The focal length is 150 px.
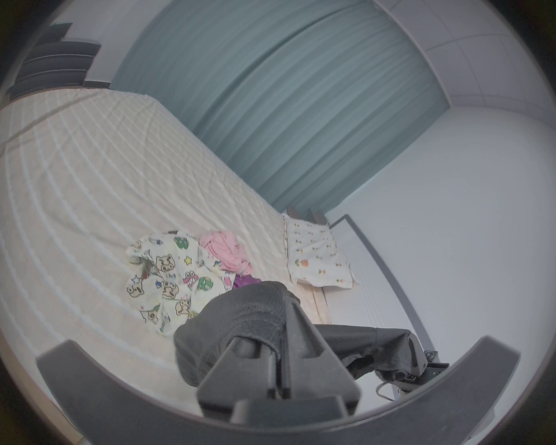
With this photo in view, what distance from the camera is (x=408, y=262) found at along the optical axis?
63.9cm

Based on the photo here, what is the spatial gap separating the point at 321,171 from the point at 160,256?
148.8 centimetres

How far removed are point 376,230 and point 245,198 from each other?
96.8cm

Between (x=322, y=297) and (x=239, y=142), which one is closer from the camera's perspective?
(x=322, y=297)

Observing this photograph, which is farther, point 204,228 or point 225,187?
point 225,187

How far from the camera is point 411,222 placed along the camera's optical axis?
774 millimetres

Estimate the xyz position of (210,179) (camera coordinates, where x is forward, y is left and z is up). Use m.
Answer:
(0.818, 0.385, 0.250)

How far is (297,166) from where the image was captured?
1.427 m

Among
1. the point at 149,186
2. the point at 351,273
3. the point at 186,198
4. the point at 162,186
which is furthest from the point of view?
the point at 351,273

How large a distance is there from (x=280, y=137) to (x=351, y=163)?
30.14 inches

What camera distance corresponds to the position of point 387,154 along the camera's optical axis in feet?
4.275

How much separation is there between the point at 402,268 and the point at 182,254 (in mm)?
991

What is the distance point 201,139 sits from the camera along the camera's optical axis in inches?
51.21

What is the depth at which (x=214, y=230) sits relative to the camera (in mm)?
594

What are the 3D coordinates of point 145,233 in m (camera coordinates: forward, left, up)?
(0.349, 0.380, -0.033)

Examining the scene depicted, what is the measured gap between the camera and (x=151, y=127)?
2.043 ft

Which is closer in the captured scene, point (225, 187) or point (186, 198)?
point (186, 198)

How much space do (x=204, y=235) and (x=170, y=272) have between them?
19.9cm

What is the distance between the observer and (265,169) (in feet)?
4.754

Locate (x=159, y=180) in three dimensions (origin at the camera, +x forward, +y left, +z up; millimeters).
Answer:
(502, 475, 170)

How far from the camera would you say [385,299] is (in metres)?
0.602

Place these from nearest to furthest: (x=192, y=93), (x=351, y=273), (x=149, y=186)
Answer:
1. (x=149, y=186)
2. (x=351, y=273)
3. (x=192, y=93)

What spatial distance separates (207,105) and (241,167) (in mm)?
717
